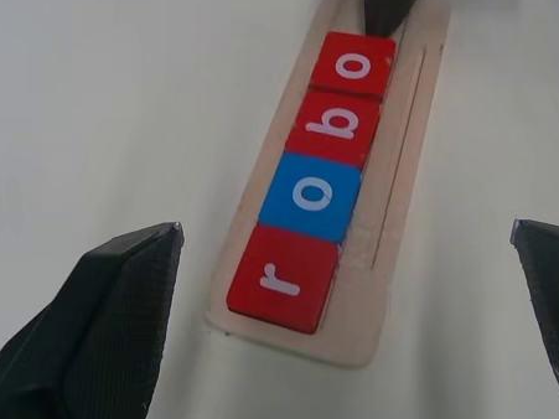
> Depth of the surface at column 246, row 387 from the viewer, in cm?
roughly 15.9 centimeters
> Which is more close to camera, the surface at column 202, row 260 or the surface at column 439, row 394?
the surface at column 439, row 394
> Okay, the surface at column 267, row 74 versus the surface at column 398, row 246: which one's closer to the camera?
the surface at column 398, row 246
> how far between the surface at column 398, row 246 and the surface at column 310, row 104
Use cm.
roughly 6.7 centimeters
